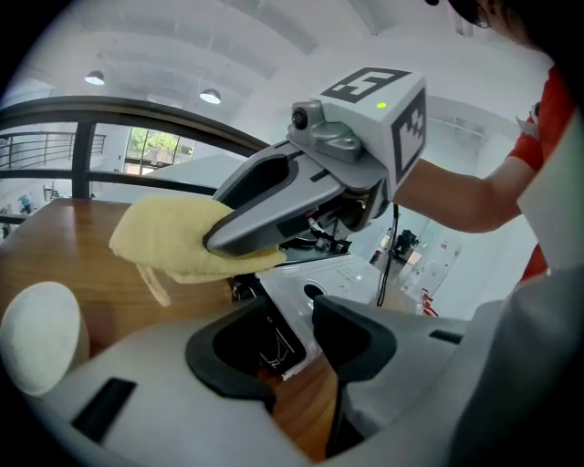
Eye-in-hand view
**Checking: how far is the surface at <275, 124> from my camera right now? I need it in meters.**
2.655

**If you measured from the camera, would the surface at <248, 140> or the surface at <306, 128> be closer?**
surface at <306, 128>

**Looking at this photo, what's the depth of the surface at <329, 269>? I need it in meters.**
0.193

